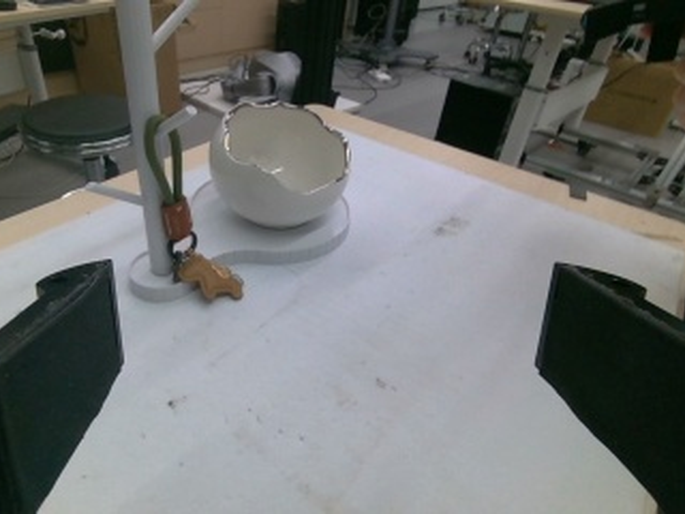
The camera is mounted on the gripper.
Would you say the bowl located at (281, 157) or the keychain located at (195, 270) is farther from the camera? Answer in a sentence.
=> Between the bowl located at (281, 157) and the keychain located at (195, 270), the greater distance from the camera belongs to the bowl.
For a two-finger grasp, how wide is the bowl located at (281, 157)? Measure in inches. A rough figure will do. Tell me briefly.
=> The bowl located at (281, 157) is approximately 5 in in width.
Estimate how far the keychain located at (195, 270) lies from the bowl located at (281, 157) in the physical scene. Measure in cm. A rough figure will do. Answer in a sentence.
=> The keychain located at (195, 270) lies at a distance from the bowl located at (281, 157) of about 17 cm.
